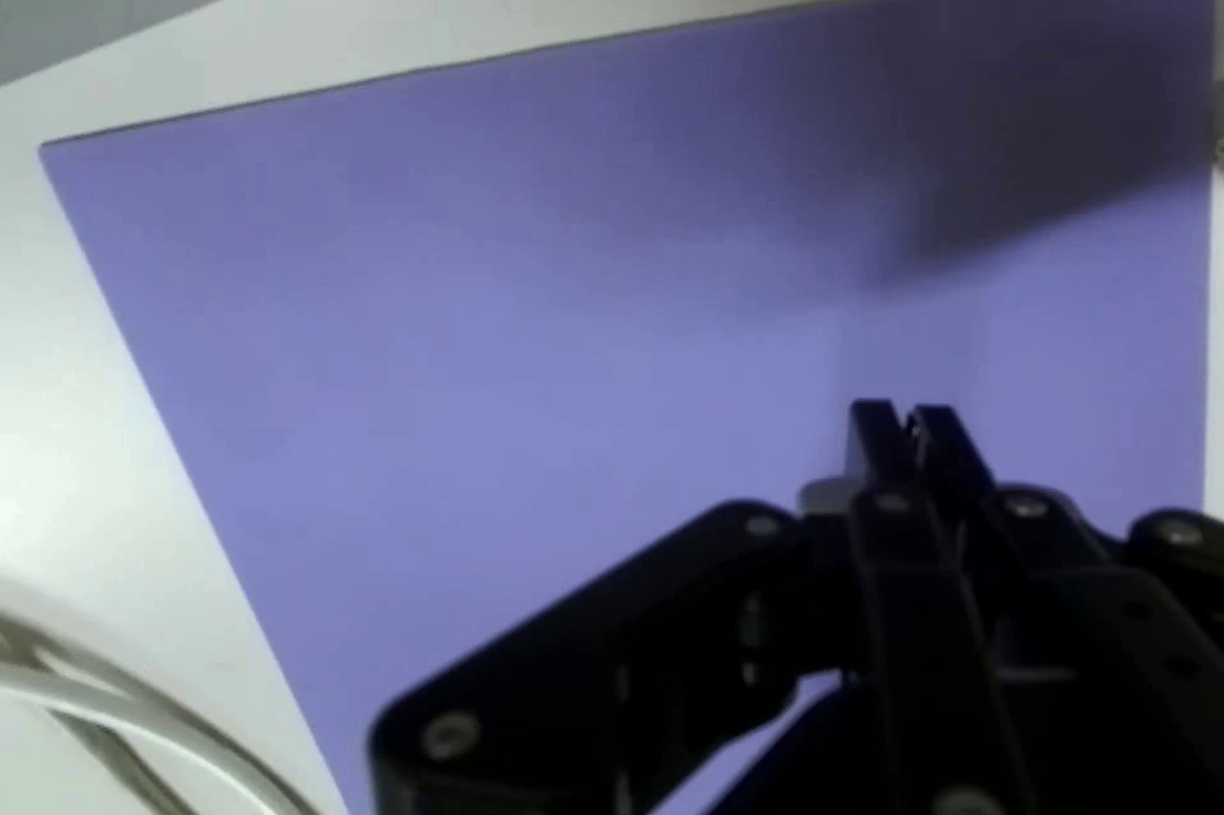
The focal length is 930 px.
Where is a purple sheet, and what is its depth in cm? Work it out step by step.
Location: (516, 288)
Endpoints: (193, 479), (1206, 284)
Size in the image = √((1206 - 193)² + (479 - 284)²) = 1032 px
Real size ≈ 25.8 cm
Depth = focal length × real size / size in the image = 930 × 25.8 / 1032 = 23.2 cm
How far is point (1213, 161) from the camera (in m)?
0.21
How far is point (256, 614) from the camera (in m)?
0.26
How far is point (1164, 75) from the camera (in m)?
0.20
